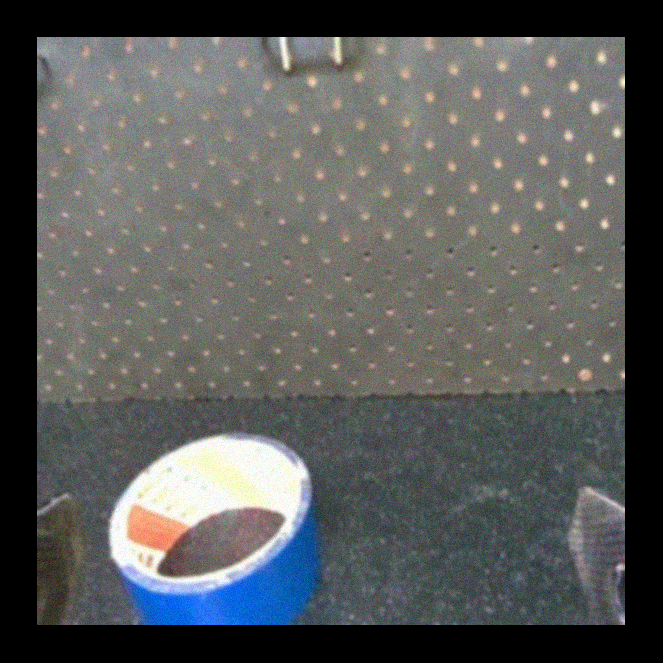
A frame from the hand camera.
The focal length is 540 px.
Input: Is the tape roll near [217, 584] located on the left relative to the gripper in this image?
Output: yep
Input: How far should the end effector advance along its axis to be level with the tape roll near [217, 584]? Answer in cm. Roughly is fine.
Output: about 6 cm
